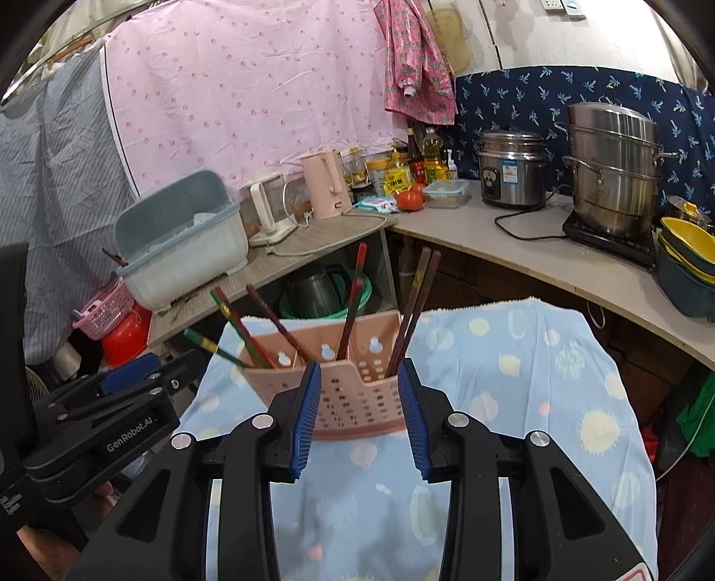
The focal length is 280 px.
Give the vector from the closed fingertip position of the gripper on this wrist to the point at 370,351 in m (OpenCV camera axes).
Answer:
(0.012, 0.025, 0.205)

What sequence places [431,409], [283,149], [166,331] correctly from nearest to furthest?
[431,409], [166,331], [283,149]

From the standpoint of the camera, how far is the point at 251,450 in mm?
64

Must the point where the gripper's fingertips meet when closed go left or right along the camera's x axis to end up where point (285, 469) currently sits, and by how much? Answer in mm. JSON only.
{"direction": "left", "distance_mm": 21}

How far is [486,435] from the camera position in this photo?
6.9 cm

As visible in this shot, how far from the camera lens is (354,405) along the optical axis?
0.301m

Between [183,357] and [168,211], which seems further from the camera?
[168,211]

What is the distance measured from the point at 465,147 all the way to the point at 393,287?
0.795 m

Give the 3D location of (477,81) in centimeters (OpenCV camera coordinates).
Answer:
(49.3, -91.9, 81.2)

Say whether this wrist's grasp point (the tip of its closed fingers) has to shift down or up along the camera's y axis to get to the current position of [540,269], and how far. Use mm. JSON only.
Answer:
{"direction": "up", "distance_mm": 103}

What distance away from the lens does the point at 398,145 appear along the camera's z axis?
1.125 metres

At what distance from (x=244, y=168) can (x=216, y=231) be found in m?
0.351

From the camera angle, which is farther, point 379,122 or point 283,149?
point 379,122

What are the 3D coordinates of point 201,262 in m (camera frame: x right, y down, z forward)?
(-0.434, -0.106, 0.670)

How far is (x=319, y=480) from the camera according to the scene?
0.294m

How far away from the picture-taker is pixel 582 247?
20.87 inches

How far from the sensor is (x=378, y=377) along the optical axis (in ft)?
1.174

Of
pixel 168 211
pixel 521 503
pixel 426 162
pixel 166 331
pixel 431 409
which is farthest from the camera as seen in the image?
pixel 426 162

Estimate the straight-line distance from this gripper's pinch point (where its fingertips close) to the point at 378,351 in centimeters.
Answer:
20.8

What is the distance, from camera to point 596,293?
1.304 ft

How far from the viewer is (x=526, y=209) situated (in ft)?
2.535

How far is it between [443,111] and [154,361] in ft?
4.411

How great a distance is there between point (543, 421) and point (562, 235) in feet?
1.873

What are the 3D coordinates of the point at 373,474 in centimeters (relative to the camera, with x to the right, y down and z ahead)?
(1.7, 21.0, 28.9)

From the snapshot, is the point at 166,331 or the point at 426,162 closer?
the point at 166,331

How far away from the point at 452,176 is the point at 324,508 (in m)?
1.256

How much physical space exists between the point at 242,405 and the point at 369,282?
681mm
